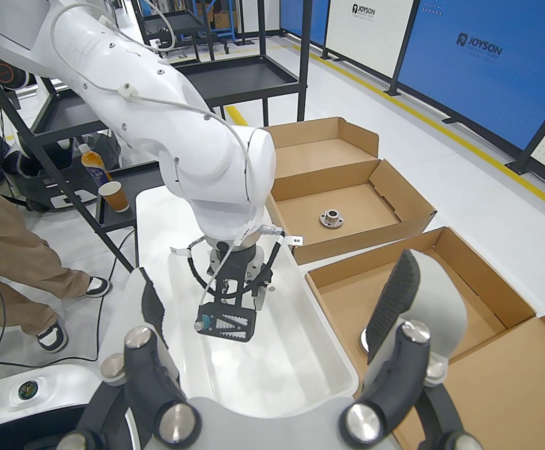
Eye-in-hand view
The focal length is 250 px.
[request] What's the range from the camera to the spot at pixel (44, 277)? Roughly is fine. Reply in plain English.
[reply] The estimated depth of the spot at pixel (44, 277) from the camera is 35 in.
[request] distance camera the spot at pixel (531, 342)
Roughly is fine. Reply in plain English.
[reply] The range from the camera to the spot at pixel (531, 342) is 12 in.
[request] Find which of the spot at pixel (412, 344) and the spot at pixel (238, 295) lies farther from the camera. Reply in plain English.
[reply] Of the spot at pixel (412, 344) and the spot at pixel (238, 295), the camera is farther from the spot at pixel (238, 295).
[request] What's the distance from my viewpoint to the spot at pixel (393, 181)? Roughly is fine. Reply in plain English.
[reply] The distance between the lens and the spot at pixel (393, 181) is 23 in.
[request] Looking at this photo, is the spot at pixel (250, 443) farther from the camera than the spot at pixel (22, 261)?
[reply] No.
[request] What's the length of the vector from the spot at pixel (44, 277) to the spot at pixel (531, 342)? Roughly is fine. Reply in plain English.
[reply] The actual distance between the spot at pixel (44, 277) and the spot at pixel (531, 342) is close to 53 in.
